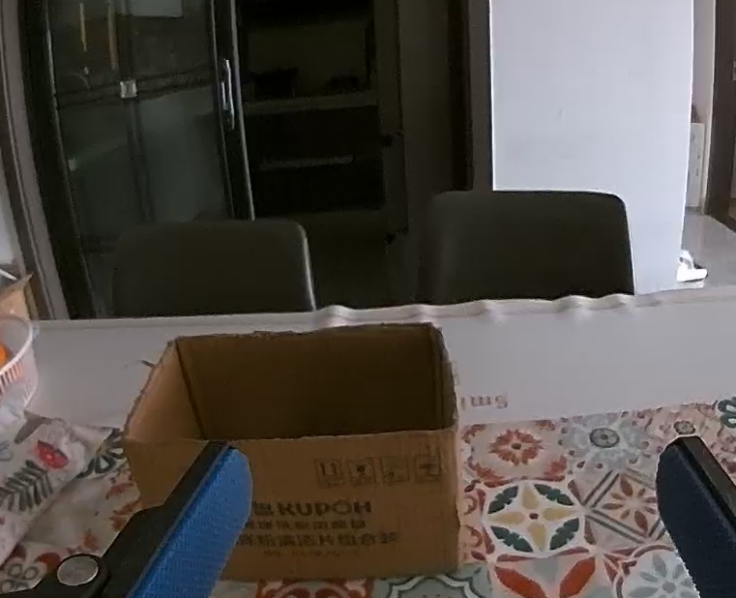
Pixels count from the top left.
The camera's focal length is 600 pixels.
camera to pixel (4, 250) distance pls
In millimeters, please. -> approximately 1815 millimeters
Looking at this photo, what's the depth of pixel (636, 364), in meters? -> approximately 0.671 meters
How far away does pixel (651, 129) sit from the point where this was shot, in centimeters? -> approximately 152.0 centimeters
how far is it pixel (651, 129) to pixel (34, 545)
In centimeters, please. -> approximately 170.1 centimeters
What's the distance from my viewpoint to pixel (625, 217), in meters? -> approximately 0.976 meters
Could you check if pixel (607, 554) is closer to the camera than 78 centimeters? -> yes
